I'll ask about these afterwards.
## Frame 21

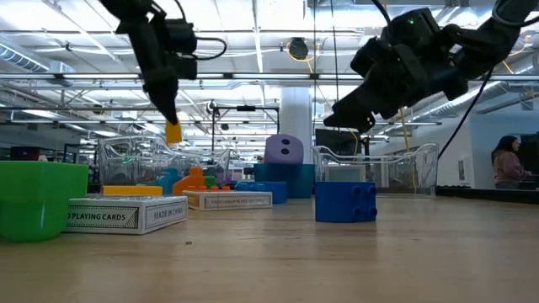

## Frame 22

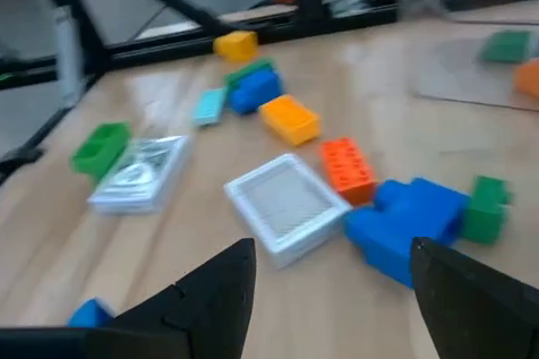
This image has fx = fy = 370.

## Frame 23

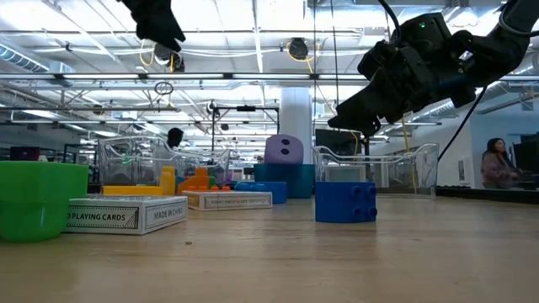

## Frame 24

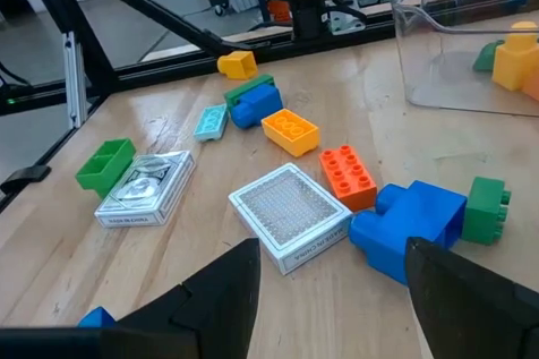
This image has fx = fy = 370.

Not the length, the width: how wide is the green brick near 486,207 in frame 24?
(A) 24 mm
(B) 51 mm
(A) 24 mm
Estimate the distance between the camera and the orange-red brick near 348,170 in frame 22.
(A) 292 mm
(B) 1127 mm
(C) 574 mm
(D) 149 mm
(A) 292 mm
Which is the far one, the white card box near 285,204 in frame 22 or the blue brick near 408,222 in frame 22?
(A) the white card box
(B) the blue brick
(A) the white card box
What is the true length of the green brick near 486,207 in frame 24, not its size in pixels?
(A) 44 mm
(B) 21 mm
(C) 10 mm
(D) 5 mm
(A) 44 mm
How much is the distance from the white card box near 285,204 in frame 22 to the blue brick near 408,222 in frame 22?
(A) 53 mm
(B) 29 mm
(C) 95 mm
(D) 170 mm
(C) 95 mm
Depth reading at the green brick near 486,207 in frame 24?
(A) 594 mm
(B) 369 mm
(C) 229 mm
(C) 229 mm
